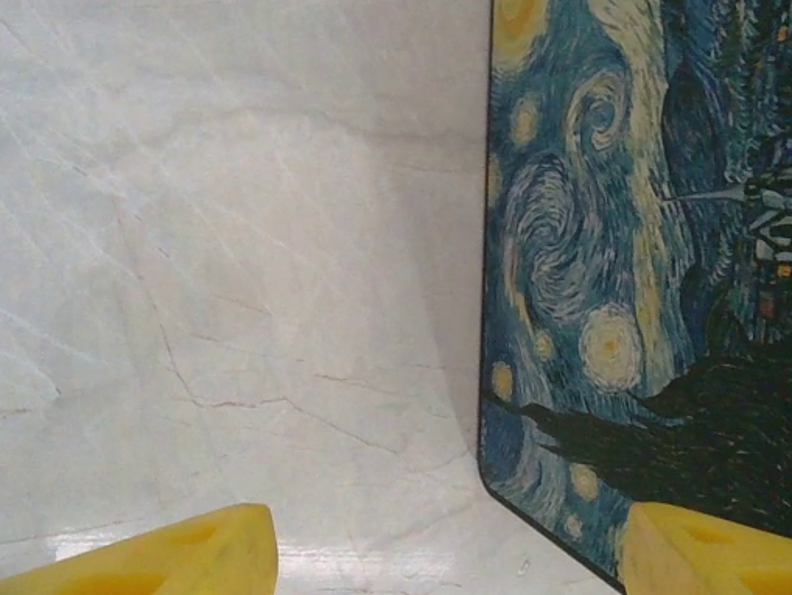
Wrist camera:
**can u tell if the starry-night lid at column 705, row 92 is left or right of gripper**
right

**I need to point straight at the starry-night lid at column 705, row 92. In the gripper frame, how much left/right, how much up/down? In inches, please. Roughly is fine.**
right 3, then up 2

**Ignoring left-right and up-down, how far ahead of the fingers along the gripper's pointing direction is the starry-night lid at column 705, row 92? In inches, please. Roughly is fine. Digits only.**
5

